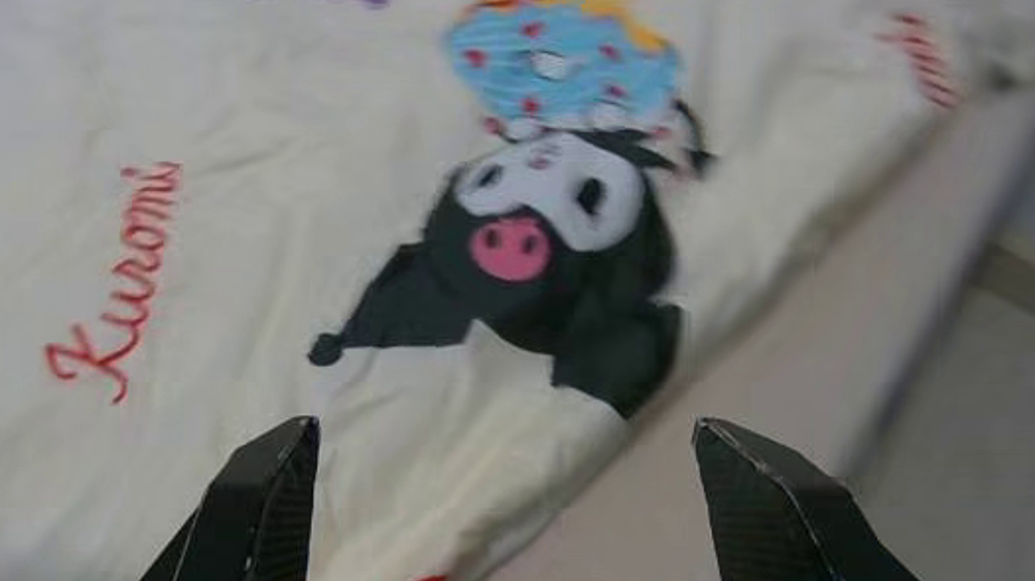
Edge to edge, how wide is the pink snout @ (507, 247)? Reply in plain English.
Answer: To grasp the pink snout @ (507, 247), the gripper must open about 4.2 cm.
